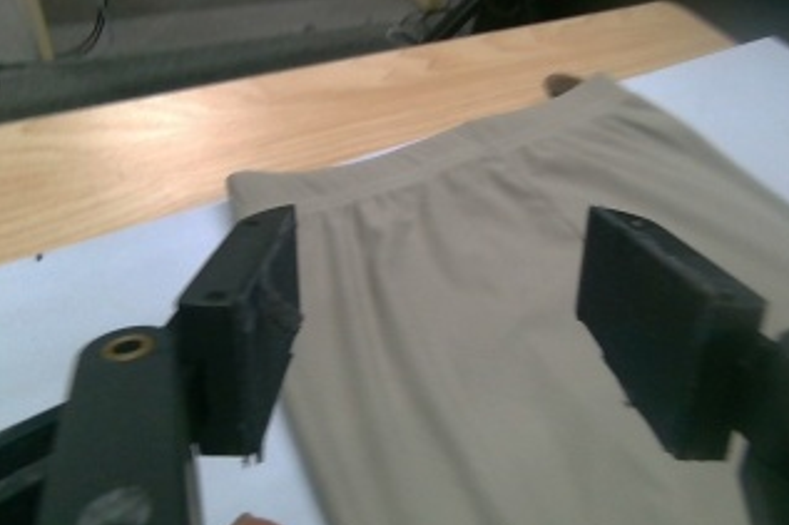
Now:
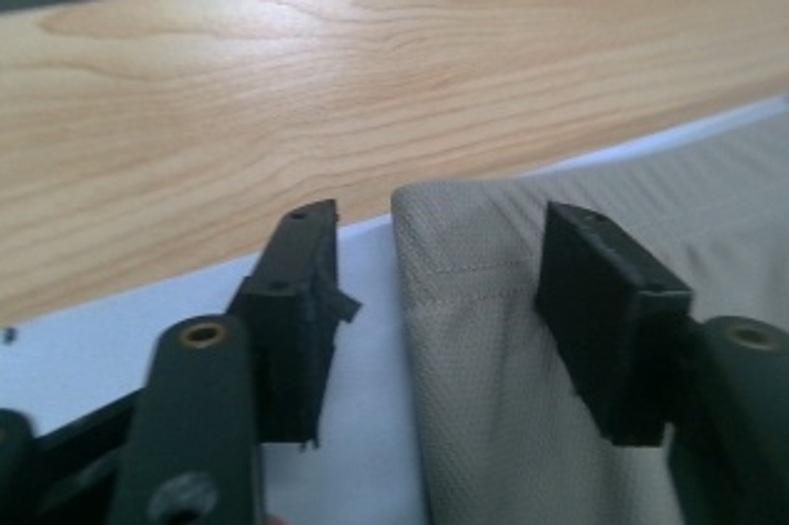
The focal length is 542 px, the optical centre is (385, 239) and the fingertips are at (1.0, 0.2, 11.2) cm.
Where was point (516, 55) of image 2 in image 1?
[305, 128]
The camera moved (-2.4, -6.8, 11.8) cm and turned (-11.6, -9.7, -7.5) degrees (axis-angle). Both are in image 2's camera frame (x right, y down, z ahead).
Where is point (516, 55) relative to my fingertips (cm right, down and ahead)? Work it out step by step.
Same point in image 1: (305, 128)
Lens distortion: small
With the camera's turn undone = (305, 128) rotated by (11.6, 9.7, 7.5) degrees = (419, 4)
Shift in x = 419 − 516 = -97 px
Pixels from centre = 419 − 385 = 34 px
Depth = (focal length × move right − pixels from centre × move ahead) / shift = (542 × (-2.4) − 34 × 11.8) / (-97) = (-1300.8 − 401.2) / (-97) = -1702 / (-97) = 17.5 cm
Right of the camera = (x − centre x) × depth / focal length = (516 − 385) × 17.5 / 542 = 4.2 cm
Down from the camera = (y − centre y) × depth / focal length = (55 − 239) × 17.5 / 542 = -5.9 cm
Offset = (right, down, depth) − fingertips = (4.2, -5.9, 17.5) − (1.0, 0.2, 11.2) = (3.2, -6.1, 6.3) cm
If I closed now, would that point be between the fingertips? no
